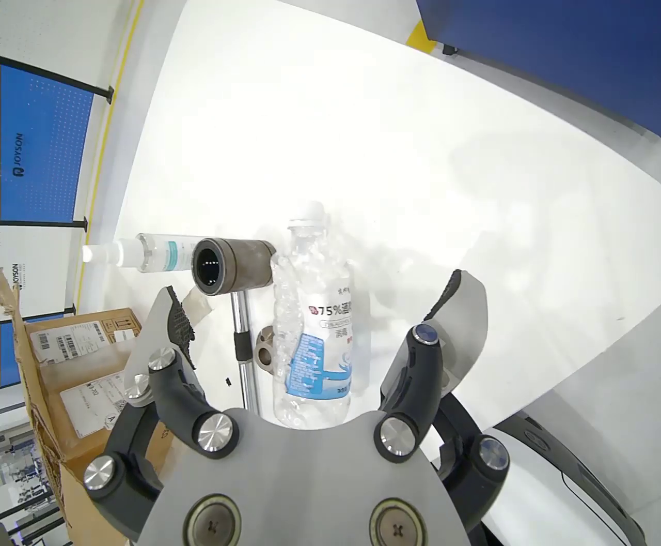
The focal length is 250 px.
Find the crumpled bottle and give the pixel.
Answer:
(315, 337)

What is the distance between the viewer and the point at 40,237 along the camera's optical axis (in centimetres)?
252.6

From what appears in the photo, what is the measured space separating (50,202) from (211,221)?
322.5cm

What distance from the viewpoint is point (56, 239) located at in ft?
8.688

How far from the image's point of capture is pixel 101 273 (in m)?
2.536

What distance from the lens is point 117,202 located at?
213.4 cm

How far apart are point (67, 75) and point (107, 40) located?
425mm

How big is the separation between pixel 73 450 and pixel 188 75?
0.494 meters

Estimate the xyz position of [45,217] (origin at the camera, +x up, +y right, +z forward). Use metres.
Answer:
(0.528, -2.660, 2.430)

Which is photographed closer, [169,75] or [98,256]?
[98,256]

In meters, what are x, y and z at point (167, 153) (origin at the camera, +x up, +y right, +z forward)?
(0.181, -0.222, 0.384)

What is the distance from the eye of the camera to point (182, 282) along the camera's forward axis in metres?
0.380

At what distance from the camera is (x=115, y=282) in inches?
21.11

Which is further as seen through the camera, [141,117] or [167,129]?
[141,117]

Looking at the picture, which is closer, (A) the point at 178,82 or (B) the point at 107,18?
(A) the point at 178,82

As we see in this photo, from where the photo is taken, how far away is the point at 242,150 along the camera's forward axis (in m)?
0.286

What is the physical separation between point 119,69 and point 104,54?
150 millimetres

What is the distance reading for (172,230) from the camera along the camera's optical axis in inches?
15.19
